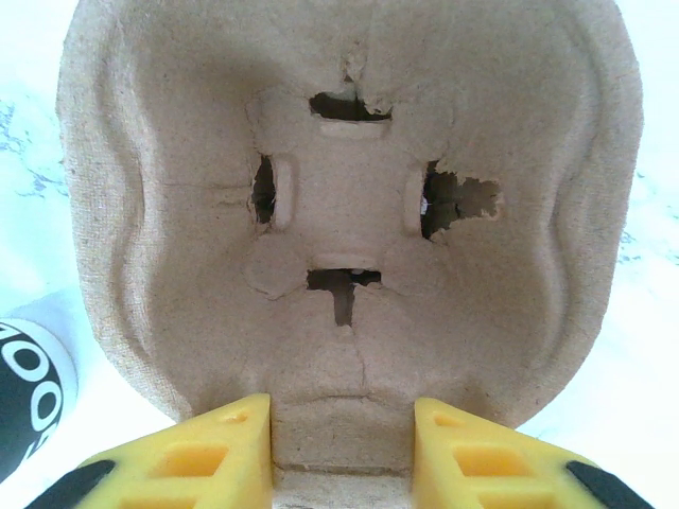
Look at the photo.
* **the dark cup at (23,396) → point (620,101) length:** 21.2 cm
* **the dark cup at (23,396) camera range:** 16.2 cm
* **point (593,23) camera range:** 7.3 cm
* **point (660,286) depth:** 16.9 cm
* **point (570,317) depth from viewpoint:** 8.4 cm
